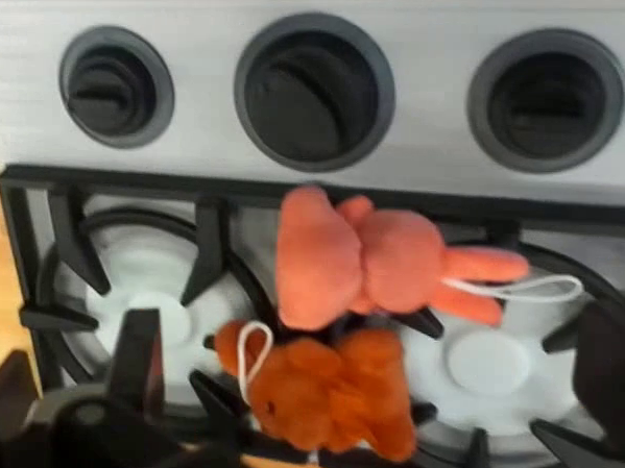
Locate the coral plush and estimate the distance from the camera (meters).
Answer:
(395, 261), 0.261 meters

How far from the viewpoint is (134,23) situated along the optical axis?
0.929ft

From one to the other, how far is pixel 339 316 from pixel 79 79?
5.27 inches

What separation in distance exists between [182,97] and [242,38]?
1.36 inches

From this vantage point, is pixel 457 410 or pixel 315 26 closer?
pixel 315 26

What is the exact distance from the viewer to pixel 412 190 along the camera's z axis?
0.290 metres

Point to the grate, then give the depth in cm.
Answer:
(209, 255), 30.2 cm

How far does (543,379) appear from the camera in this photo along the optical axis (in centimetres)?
30.8

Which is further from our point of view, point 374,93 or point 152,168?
point 152,168

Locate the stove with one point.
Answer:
(432, 94)

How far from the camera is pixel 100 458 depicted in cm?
10.0

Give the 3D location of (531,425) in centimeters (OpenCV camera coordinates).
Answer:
(8.8, 7.8, 31.6)

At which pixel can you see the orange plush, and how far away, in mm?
(328,396), 284 mm

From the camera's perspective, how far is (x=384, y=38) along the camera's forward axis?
0.875 ft

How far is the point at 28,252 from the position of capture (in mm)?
332

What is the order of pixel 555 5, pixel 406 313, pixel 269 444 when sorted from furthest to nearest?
pixel 269 444 > pixel 406 313 > pixel 555 5

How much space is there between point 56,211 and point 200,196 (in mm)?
63

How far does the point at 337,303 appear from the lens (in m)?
0.264

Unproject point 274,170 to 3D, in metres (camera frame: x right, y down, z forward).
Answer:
(-0.015, -0.025, 0.298)

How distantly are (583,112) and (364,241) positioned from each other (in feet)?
0.267

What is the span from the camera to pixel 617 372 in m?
0.143
